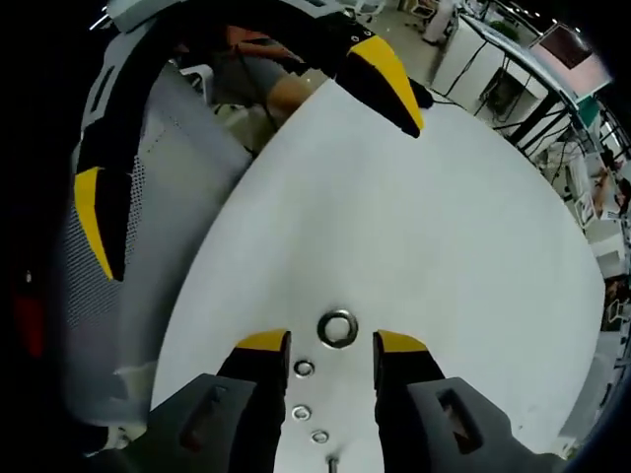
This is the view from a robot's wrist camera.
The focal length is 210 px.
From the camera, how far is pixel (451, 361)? It's 16.0 centimeters away.
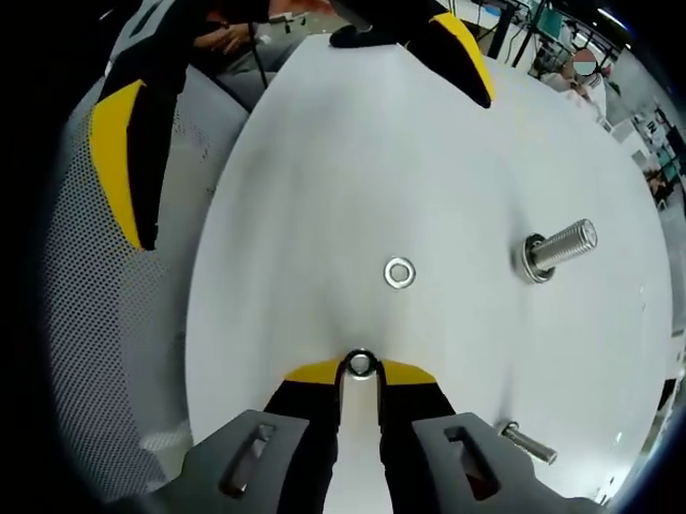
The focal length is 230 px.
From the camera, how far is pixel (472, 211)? It's 14.4 centimeters away.
